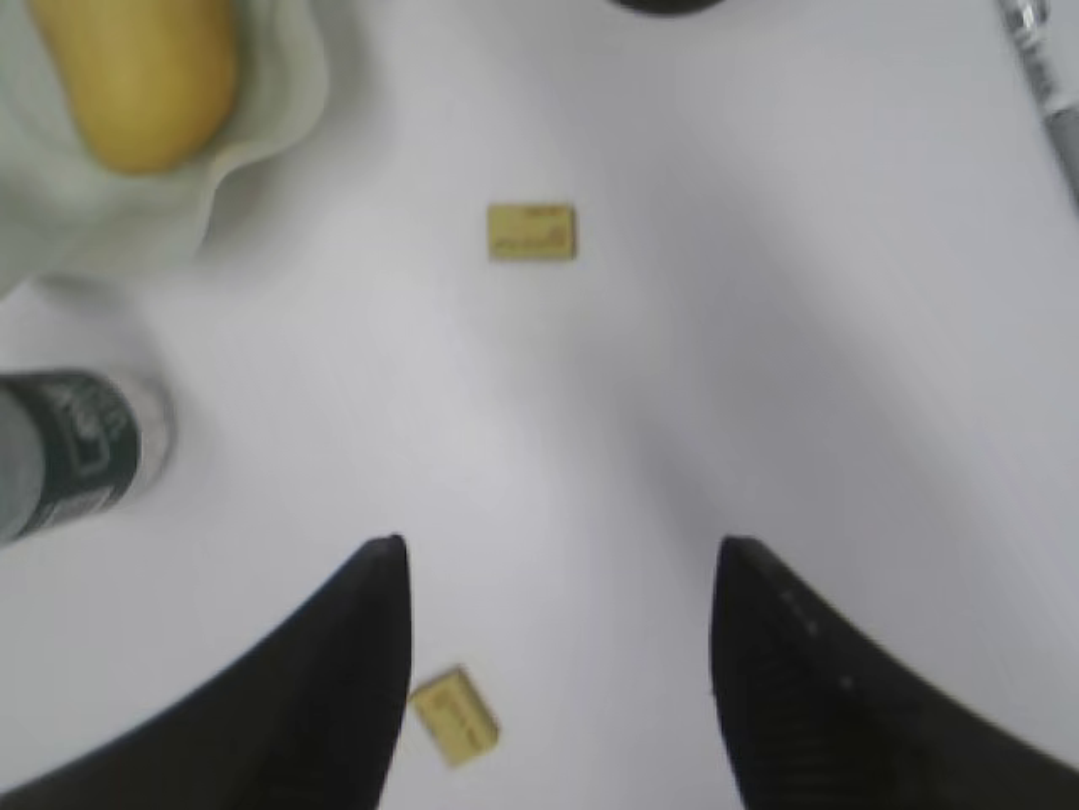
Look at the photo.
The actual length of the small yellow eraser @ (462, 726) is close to 3.3 cm.
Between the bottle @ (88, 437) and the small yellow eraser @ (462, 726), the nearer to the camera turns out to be the bottle.
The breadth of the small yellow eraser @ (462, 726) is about 2.3 cm.
